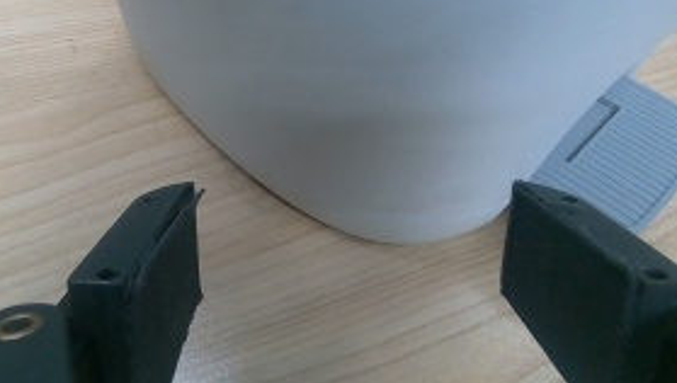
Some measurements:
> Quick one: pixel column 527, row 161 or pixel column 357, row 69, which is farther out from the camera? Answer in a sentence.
The more distant is pixel column 527, row 161.
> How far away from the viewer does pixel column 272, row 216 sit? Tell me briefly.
Estimated at 6.9 inches.
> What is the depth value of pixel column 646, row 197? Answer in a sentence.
It's roughly 6.2 inches from the lens.
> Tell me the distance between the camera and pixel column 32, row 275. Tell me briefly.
5.9 inches, roughly.
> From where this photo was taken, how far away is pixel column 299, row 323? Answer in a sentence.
Pixel column 299, row 323 sits about 6.1 inches away.
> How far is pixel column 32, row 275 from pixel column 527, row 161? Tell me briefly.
About 5.7 inches.
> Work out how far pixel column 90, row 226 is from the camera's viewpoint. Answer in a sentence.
That's 6.4 inches.
